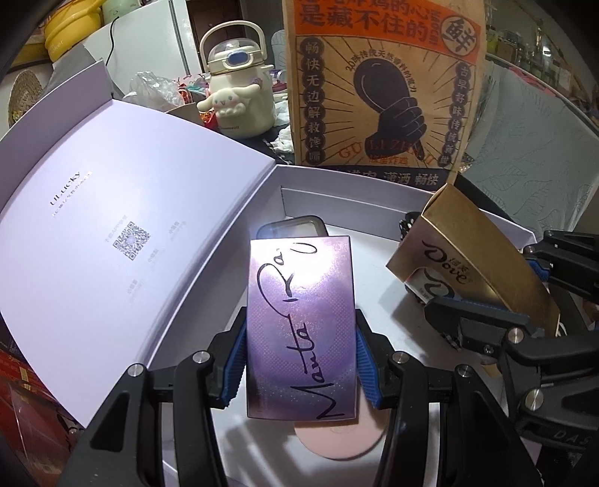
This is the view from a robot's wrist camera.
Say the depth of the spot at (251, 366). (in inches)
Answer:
Approx. 3.6 in.
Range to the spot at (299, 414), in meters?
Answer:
Approx. 0.083 m.
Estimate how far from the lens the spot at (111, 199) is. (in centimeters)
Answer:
Approx. 10.9 cm.
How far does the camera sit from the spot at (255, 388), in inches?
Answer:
Approx. 3.5 in.
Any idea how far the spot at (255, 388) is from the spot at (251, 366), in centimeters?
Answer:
Approx. 1.1 cm.
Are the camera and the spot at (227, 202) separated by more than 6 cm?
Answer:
Yes.
